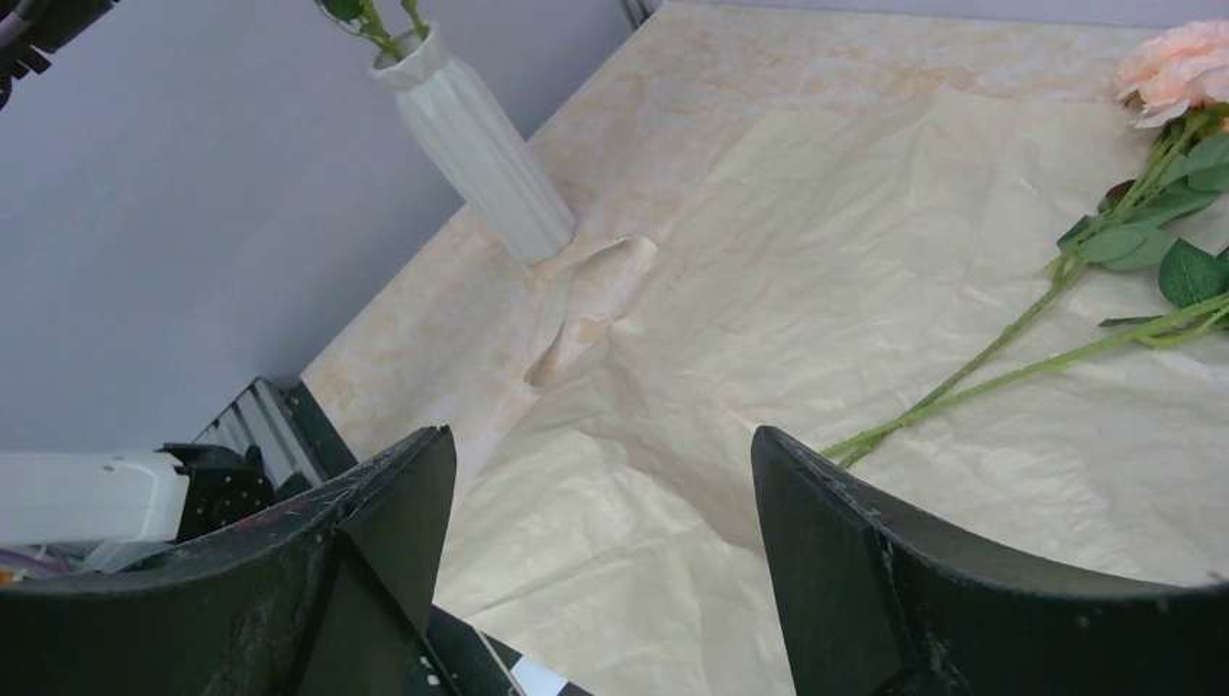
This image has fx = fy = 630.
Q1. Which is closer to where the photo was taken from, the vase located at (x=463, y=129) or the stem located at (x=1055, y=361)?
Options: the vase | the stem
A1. the stem

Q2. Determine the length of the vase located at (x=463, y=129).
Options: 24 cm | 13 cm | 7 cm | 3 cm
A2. 24 cm

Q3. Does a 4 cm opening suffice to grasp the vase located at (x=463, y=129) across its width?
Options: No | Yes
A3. No

